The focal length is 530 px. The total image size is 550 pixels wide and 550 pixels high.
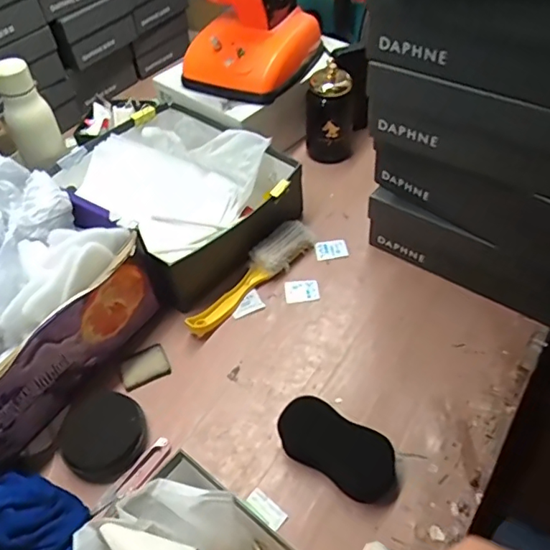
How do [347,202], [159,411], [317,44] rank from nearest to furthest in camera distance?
1. [159,411]
2. [347,202]
3. [317,44]

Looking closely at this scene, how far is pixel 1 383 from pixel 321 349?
14.20 inches

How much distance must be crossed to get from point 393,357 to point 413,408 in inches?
2.95

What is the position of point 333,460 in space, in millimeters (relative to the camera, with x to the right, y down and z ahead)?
(61, 195, 553)

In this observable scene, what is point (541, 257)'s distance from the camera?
1.938 ft

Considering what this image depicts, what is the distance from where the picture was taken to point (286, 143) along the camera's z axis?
914mm

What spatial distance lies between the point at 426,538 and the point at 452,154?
15.62 inches

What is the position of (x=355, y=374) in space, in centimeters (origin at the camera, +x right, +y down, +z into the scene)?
(9.8, 12.1, 64.2)

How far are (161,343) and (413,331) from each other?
0.326 m

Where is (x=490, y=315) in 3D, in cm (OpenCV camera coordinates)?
(27.5, 5.2, 67.1)

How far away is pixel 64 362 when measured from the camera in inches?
23.23

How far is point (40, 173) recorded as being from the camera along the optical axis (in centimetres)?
63.6

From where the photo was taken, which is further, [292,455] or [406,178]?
[406,178]

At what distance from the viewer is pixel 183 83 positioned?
874 mm

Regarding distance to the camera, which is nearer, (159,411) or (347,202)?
(159,411)

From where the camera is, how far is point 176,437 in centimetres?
59.9

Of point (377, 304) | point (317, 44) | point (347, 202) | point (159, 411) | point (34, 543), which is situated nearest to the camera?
point (34, 543)

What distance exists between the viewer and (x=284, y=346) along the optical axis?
672mm

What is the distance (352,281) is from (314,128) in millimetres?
292

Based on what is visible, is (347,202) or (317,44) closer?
(347,202)

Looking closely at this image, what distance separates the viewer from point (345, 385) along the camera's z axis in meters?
0.630

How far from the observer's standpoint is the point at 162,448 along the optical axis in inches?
23.15

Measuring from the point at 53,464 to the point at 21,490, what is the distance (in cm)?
6.2
